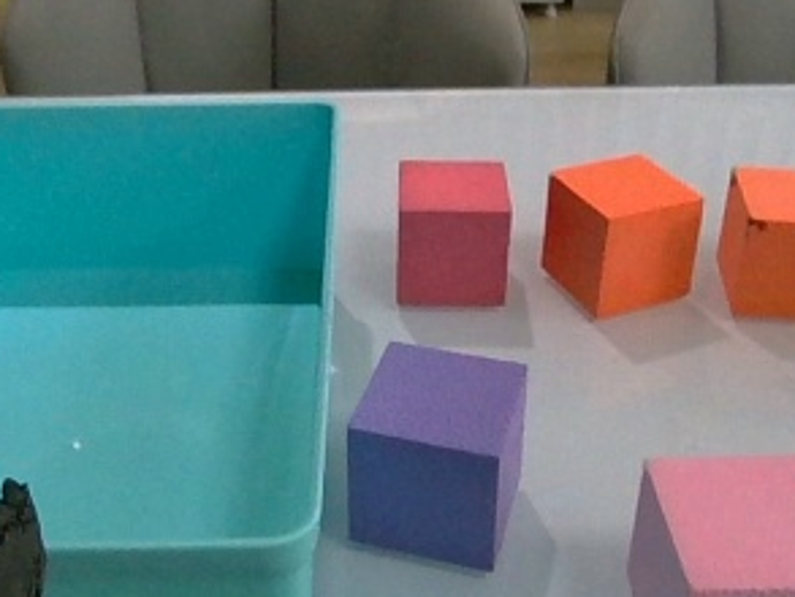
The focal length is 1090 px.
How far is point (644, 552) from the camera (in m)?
0.389
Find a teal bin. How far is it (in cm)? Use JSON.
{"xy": [69, 302], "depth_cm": 58.8}
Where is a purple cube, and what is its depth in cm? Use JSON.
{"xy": [438, 424], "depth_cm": 40.2}
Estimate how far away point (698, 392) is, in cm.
52.2
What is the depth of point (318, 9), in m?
1.020
